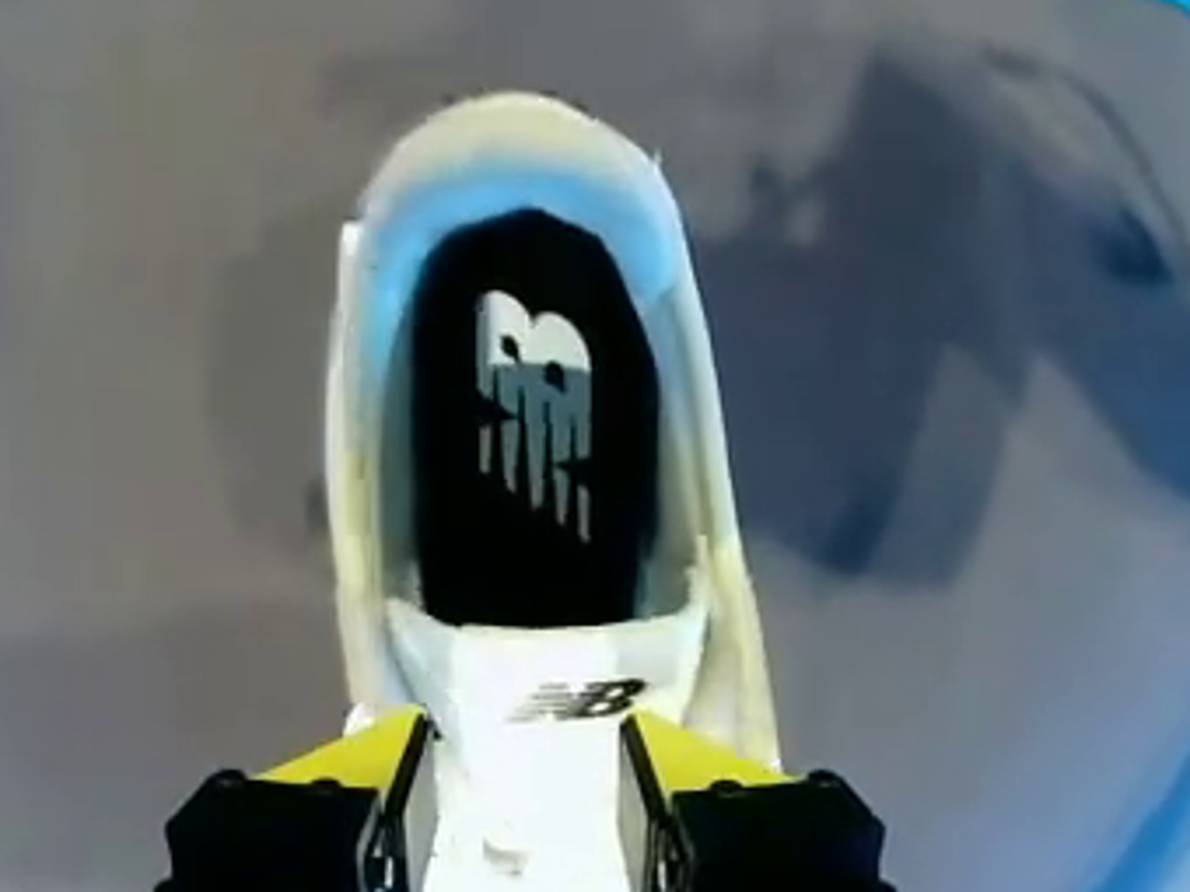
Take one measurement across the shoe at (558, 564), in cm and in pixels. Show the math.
Actual size ≈ 7.6 cm
Edges: (337, 601), (738, 535)
Apparent size = √((738 − 337)² + (601 − 535)²) = 406 px
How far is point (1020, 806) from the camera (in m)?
0.264
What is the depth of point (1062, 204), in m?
0.221
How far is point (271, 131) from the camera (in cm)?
19.6
